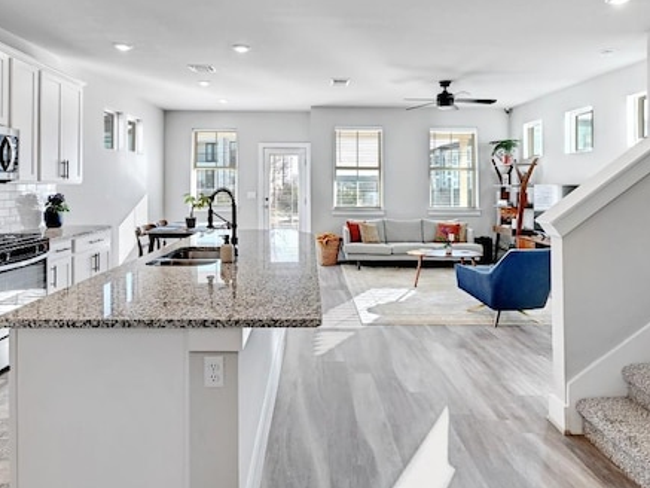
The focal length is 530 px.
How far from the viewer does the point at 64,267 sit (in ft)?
14.4

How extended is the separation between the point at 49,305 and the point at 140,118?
6.85m

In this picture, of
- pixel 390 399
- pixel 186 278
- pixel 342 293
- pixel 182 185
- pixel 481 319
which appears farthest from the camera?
pixel 182 185

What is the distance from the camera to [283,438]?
2710mm

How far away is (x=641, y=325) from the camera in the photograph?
9.21 feet

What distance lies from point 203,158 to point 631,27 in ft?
22.8

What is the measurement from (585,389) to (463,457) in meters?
0.78

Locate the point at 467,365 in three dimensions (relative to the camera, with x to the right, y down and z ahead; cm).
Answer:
(101, 85, 384)

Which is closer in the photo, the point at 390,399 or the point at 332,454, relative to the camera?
the point at 332,454

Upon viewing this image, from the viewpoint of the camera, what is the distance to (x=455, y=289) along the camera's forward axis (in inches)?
263

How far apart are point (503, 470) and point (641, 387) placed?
2.79 ft

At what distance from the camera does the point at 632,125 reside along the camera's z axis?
235 inches

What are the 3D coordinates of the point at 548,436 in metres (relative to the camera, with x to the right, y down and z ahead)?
(1.12, 0.97, 2.75)

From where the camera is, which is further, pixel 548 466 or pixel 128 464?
pixel 548 466

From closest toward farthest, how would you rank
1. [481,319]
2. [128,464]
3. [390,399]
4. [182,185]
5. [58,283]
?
[128,464]
[390,399]
[58,283]
[481,319]
[182,185]

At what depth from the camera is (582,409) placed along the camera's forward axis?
8.95 feet

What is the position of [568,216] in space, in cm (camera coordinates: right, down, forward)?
(121, -14, 266)

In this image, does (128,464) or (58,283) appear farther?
(58,283)

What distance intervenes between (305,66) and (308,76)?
0.56 meters

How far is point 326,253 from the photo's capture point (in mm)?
8623

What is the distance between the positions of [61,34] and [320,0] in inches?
97.2

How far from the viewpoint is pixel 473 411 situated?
305 cm

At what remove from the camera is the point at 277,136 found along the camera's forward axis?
949 centimetres
